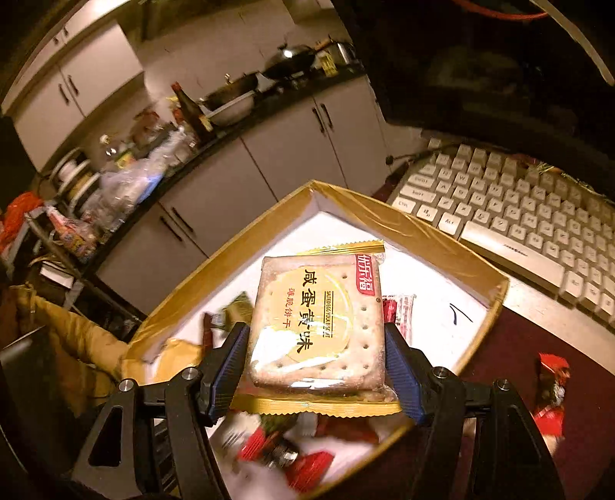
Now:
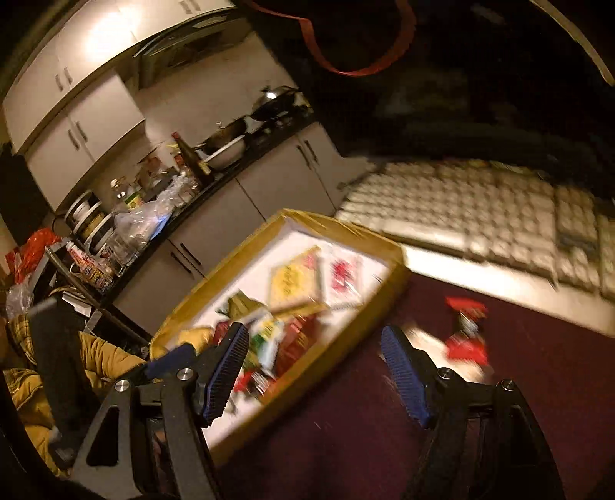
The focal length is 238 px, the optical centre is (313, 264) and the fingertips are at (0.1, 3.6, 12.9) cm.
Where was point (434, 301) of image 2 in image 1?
[522, 352]
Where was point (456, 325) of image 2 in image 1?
[540, 387]
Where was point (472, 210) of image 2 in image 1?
[567, 236]
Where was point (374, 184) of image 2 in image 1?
[444, 167]
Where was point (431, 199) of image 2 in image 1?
[521, 208]
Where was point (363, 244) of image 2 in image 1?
[447, 259]
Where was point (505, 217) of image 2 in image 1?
[596, 255]
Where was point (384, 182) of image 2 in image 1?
[457, 168]
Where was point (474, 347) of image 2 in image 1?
[555, 416]
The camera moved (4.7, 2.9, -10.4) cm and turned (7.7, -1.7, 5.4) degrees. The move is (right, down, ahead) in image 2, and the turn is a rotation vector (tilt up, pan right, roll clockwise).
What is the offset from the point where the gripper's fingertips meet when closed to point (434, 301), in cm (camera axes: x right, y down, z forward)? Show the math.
In image 1: (522, 352)
Lens distortion: too large to triangulate
Estimated depth ~ 20.6 cm
Right of the camera ~ 11.7 cm
Down from the camera ~ 3.6 cm
From the fingertips = (right, down, depth) - fingertips = (11.7, 3.6, 20.6) - (0.1, 3.6, 12.9) = (11.6, 0.0, 7.7) cm
Between the fingers? no
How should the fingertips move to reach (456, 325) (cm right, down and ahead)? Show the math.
In image 1: (540, 387)
Lens distortion: too large to triangulate
Estimated depth ~ 17.4 cm
Right of the camera ~ 12.4 cm
Down from the camera ~ 5.3 cm
From the fingertips = (right, down, depth) - fingertips = (12.4, 5.3, 17.4) - (0.1, 3.6, 12.9) = (12.3, 1.7, 4.5) cm
Between the fingers? no
